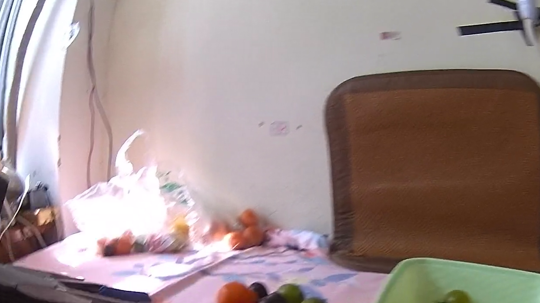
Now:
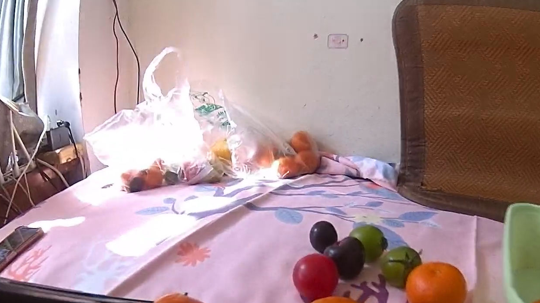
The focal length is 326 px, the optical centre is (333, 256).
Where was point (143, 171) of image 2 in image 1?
[115, 240]
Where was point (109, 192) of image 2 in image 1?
[85, 256]
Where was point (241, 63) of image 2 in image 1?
[200, 146]
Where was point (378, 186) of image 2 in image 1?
[312, 255]
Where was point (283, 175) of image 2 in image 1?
[233, 247]
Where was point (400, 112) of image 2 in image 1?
[331, 189]
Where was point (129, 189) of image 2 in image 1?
[103, 254]
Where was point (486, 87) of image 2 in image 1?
[403, 161]
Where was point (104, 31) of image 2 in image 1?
[82, 102]
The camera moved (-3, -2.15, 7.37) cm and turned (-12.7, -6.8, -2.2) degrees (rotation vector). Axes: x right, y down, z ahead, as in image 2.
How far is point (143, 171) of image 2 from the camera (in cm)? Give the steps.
Match in image 1: (115, 240)
Lens distortion: too large to triangulate
Estimated depth ≈ 40.7 cm
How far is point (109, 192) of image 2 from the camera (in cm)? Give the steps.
Match in image 1: (85, 256)
Lens distortion: too large to triangulate
Estimated depth ≈ 40.1 cm
